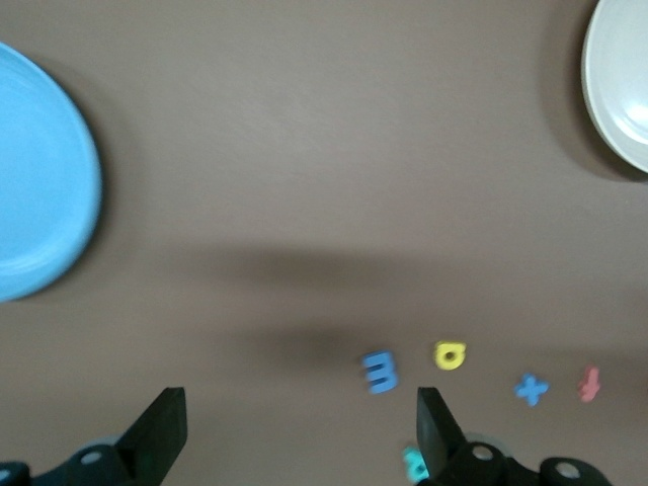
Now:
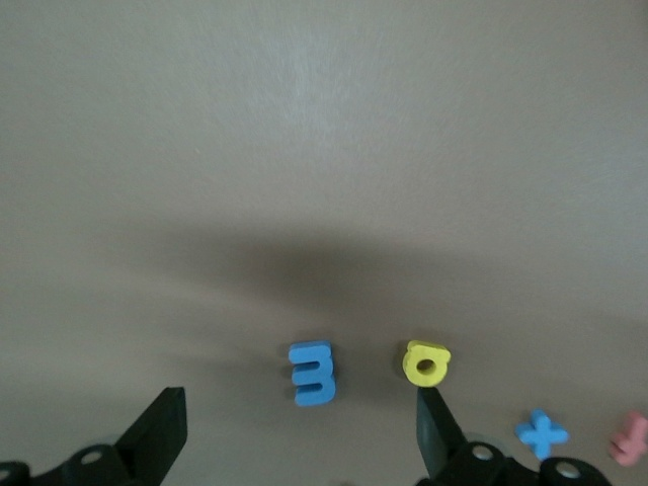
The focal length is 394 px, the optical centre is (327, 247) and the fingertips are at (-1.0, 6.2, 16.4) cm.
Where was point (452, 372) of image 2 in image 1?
[467, 356]
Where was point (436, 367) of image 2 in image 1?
[457, 355]
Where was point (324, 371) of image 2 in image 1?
[388, 368]
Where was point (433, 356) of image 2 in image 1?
[454, 349]
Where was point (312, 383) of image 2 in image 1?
[380, 378]
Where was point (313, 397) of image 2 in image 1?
[382, 386]
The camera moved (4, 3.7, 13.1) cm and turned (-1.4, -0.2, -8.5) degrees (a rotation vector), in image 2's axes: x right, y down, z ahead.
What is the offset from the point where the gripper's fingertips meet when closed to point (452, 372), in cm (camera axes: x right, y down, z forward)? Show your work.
Same point in image 1: (467, 356)
Lens distortion: small
Corrected for the turn = (467, 356) rotated by (1.4, 0.2, 8.5) degrees = (451, 365)
Parallax in y = 365 − 372 = -7 px, too small to triangulate
Depth by eye ≈ 23.5 cm
Right of the camera = (x − centre x) × depth ÷ focal length = (452 − 327) × 23.5 ÷ 394 = 7.5 cm
Down from the camera = (y − centre y) × depth ÷ focal length = (372 − 247) × 23.5 ÷ 394 = 7.5 cm
Offset = (right, down, depth) − fingertips = (7.5, 7.5, 23.5) − (-1.0, 6.2, 16.4) = (8.5, 1.3, 7.1) cm
Is that point where the fingertips would close? no
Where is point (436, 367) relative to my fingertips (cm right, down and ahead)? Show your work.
Same point in image 1: (457, 355)
Lens distortion: small
Corrected for the turn = (457, 355) rotated by (1.4, 0.2, 8.5) degrees = (441, 363)
Parallax in x = 441 − 436 = 5 px, too small to triangulate
Depth by eye ≈ 22.7 cm
Right of the camera = (x − centre x) × depth ÷ focal length = (436 − 327) × 22.7 ÷ 394 = 6.3 cm
Down from the camera = (y − centre y) × depth ÷ focal length = (367 − 247) × 22.7 ÷ 394 = 6.9 cm
Offset = (right, down, depth) − fingertips = (6.3, 6.9, 22.7) − (-1.0, 6.2, 16.4) = (7.3, 0.7, 6.3) cm
Is that point where the fingertips would close? no
